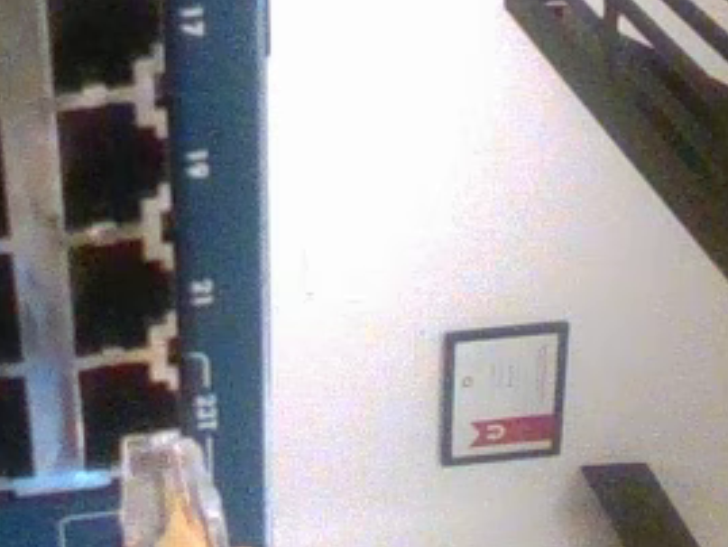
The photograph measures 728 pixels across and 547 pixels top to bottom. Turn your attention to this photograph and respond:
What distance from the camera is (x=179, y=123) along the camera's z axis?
153mm

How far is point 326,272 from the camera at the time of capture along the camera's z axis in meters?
5.32

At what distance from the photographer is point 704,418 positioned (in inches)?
249.56

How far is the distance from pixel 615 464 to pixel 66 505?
629.9 centimetres

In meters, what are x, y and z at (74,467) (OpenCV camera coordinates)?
(-0.030, 0.020, 0.170)

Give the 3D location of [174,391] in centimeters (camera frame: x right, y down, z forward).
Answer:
(-1.9, 1.2, 16.8)

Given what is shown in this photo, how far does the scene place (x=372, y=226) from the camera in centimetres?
526.1

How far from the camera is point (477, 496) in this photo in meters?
6.20

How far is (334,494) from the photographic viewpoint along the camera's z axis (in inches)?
234.93

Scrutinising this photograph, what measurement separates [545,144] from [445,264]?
0.52 meters

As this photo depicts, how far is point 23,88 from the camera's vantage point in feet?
0.48

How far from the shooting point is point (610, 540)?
633.3cm

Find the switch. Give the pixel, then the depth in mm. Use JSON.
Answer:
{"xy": [47, 55], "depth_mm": 147}

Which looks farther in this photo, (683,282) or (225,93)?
(683,282)

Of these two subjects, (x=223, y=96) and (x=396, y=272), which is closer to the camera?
(x=223, y=96)

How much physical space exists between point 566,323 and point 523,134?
3.010ft

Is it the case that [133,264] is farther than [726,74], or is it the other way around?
[726,74]

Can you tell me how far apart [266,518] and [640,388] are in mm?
6105
